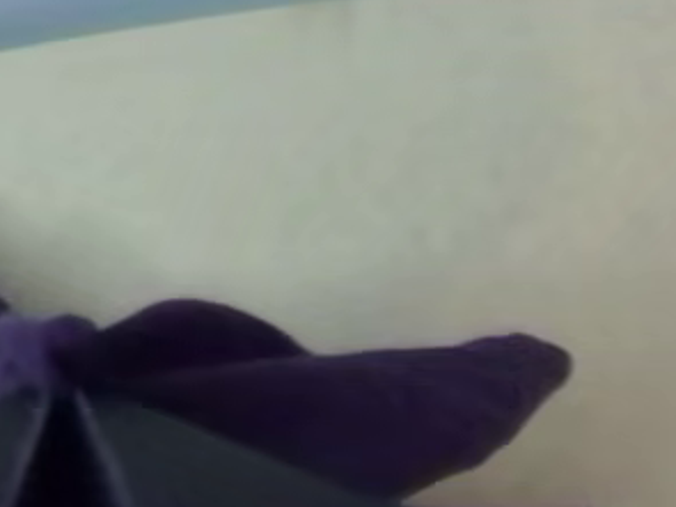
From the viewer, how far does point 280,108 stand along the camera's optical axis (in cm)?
44.4

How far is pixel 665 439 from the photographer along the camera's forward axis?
31.3 cm

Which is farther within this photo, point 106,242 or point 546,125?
point 106,242

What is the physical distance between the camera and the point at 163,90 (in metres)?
0.478

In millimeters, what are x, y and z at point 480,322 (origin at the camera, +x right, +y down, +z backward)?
(67, 31, -359)

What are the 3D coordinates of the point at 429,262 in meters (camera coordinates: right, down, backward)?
(0.045, 0.005, -0.379)

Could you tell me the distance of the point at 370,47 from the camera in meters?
0.444

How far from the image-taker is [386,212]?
39.8 cm

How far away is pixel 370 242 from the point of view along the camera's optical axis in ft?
1.290

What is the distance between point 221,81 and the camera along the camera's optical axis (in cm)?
46.8

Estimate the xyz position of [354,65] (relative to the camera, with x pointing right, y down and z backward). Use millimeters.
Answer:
(12, -105, -442)

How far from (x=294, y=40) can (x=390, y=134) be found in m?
0.096

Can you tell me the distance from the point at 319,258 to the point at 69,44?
10.55 inches

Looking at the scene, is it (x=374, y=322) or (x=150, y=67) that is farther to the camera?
(x=150, y=67)

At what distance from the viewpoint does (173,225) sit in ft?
1.416

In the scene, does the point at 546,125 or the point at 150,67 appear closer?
the point at 546,125

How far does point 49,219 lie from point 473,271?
259mm

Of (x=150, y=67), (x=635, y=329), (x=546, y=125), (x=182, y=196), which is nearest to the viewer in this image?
(x=635, y=329)

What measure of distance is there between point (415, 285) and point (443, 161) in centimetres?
6.7

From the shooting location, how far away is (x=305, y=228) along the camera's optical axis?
407 mm

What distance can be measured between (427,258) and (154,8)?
430mm

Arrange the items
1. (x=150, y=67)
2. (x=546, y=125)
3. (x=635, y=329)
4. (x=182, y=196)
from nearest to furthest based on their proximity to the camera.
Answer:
(x=635, y=329), (x=546, y=125), (x=182, y=196), (x=150, y=67)

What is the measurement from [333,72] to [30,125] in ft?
0.706
